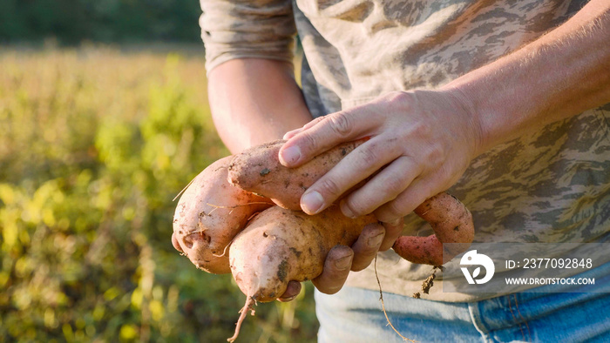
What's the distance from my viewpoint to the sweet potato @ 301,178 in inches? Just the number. 23.0
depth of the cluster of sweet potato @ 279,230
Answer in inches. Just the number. 23.7
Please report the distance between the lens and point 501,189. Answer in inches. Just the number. 25.6
